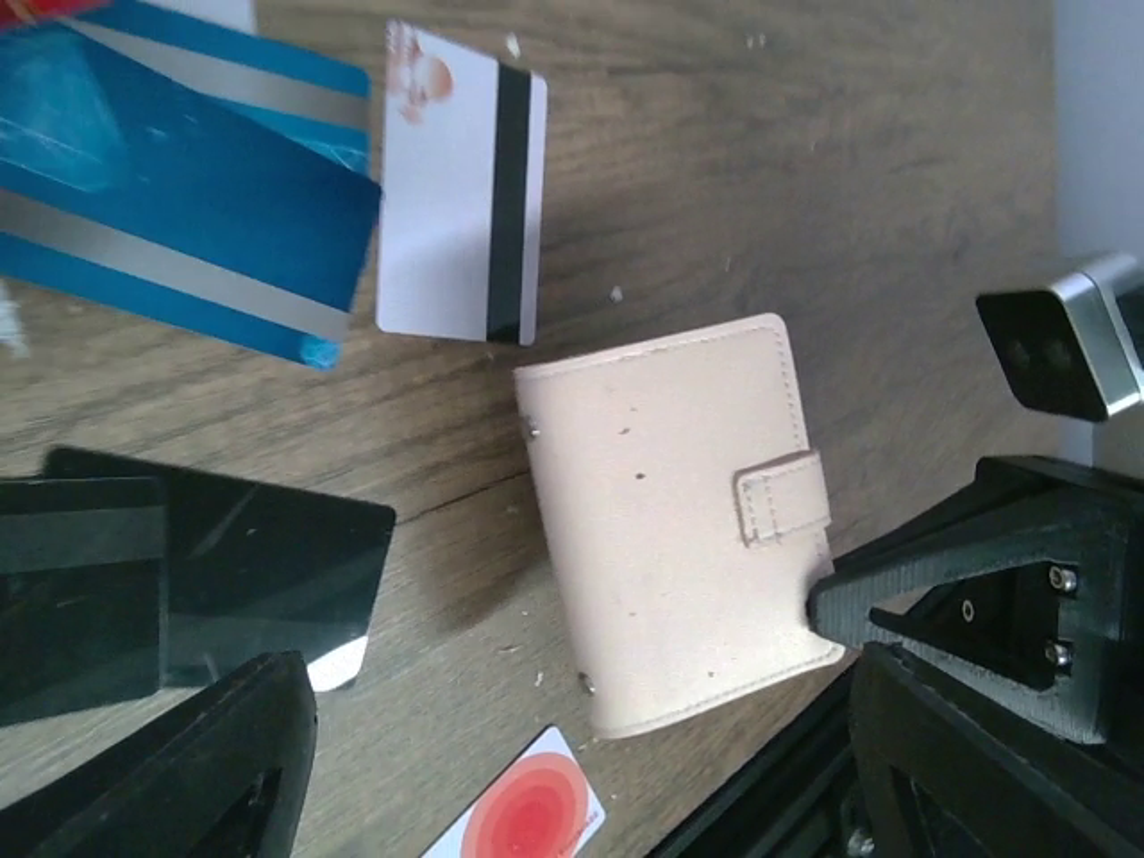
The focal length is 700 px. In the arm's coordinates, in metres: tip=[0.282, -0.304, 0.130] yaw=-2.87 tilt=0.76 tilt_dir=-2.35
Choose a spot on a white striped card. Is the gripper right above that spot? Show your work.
White striped card: pixel (456, 179)
Where the gripper would land: (300, 536)
Error right in the image: about 0.049 m
Error up in the image: about 0.101 m
Image right, in the arm's axes = (cos(yaw), sin(yaw)) = (cos(-2.87), sin(-2.87)) = (-0.963, -0.268)
Image up, in the arm's axes = (-sin(yaw), cos(yaw)) = (0.268, -0.963)
Move = error right * image right + error up * image up = 0.049 * (-0.963, -0.268) + 0.101 * (0.268, -0.963) = (-0.020, -0.110) m
Goal = tip + move = (0.282, -0.304) + (-0.020, -0.110) = (0.262, -0.414) m
Length of the move = sqrt((-0.020)^2 + (-0.110)^2) = 0.112 m
Lined up (within 0.02 m)? 0.112 >= 0.02, so no
